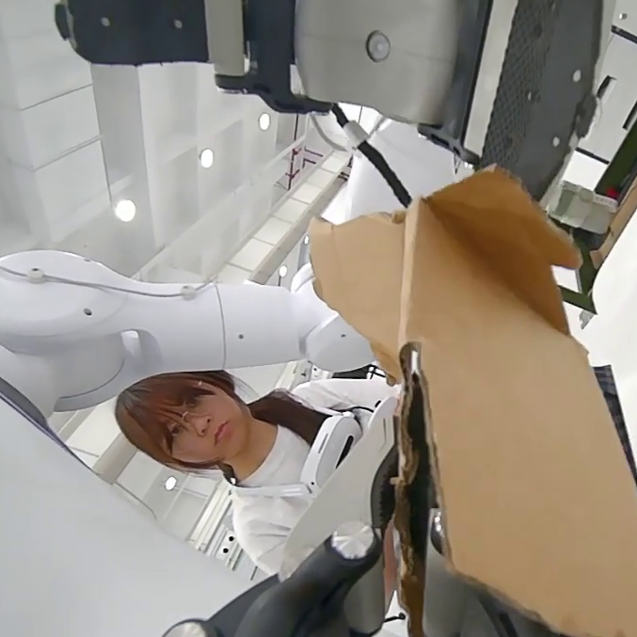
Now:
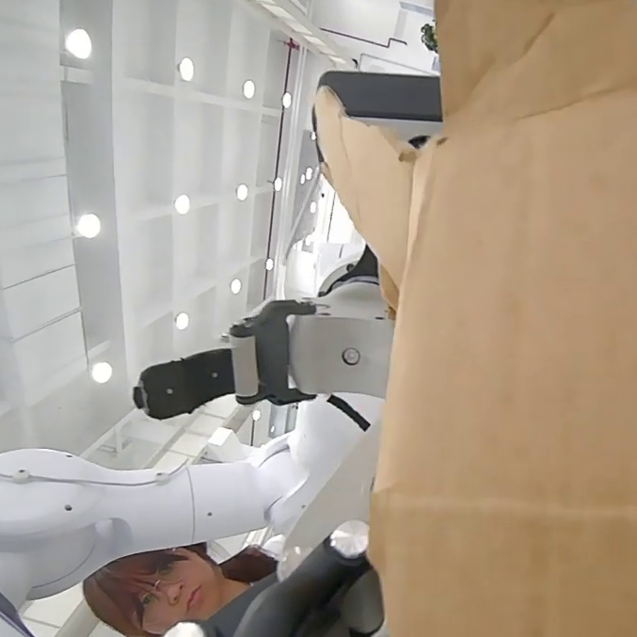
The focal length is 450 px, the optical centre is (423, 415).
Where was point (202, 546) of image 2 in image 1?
[230, 383]
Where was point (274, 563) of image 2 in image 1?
[302, 406]
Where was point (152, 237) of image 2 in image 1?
hidden
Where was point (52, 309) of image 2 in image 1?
[71, 135]
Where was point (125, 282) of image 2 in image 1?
[146, 109]
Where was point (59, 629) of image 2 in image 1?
[101, 456]
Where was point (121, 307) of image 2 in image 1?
[143, 137]
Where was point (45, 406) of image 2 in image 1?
[71, 242]
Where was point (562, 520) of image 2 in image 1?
out of view
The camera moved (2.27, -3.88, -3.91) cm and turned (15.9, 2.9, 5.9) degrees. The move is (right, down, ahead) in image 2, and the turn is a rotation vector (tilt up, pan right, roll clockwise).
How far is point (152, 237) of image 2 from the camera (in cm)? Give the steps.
In image 1: hidden, so can't triangulate
Depth by eye ≈ 475.7 cm
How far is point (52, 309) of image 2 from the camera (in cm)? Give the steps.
In image 1: (71, 135)
Lens distortion: too large to triangulate
Depth by eye ≈ 407.4 cm
